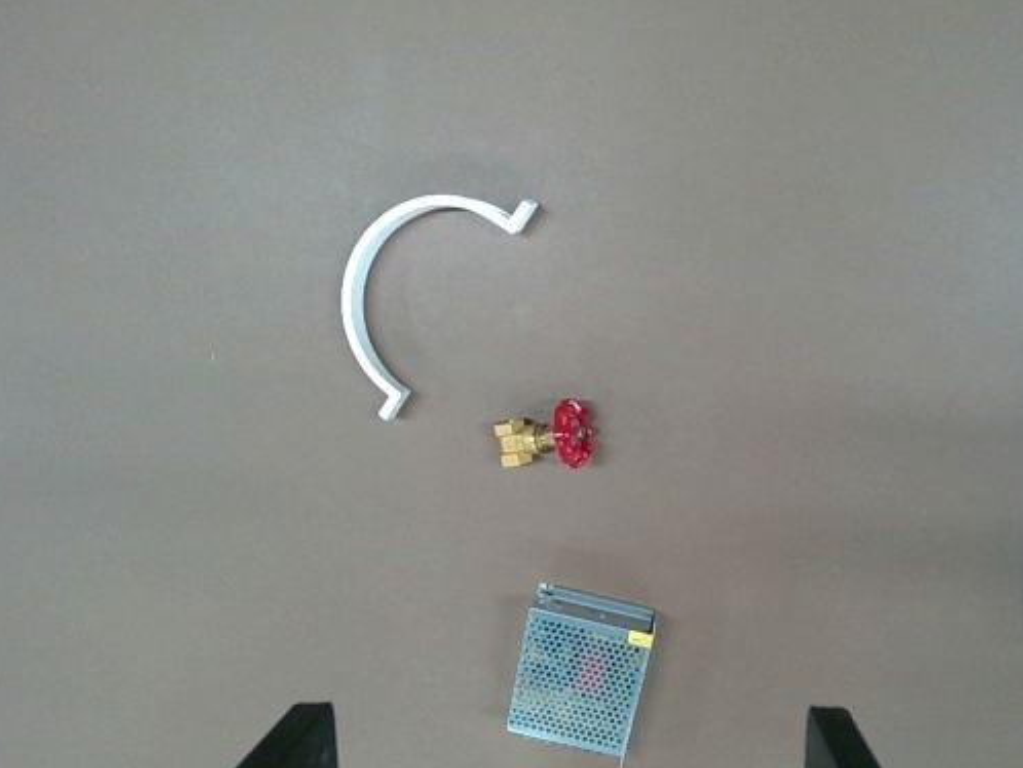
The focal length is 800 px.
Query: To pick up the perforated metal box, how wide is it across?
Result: 9.6 centimeters
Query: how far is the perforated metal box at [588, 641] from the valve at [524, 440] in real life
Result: 16.4 centimeters
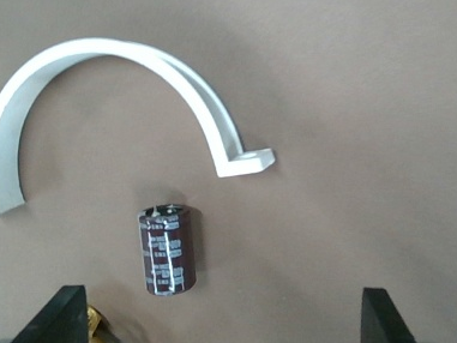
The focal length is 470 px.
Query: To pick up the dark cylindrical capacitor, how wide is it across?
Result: 2.8 centimeters
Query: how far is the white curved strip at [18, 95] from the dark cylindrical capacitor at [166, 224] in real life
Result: 12.2 centimeters
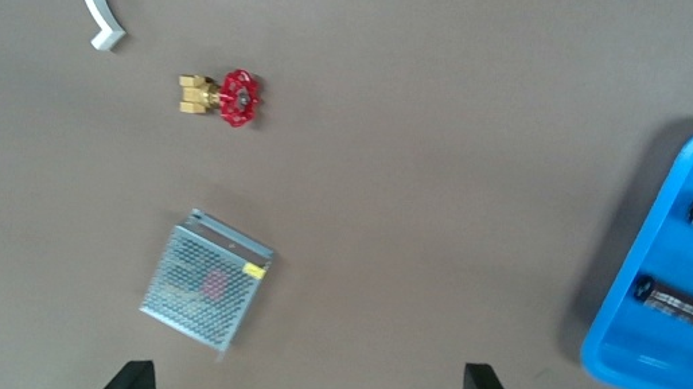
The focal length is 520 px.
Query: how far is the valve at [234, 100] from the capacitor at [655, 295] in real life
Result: 42.0 centimeters
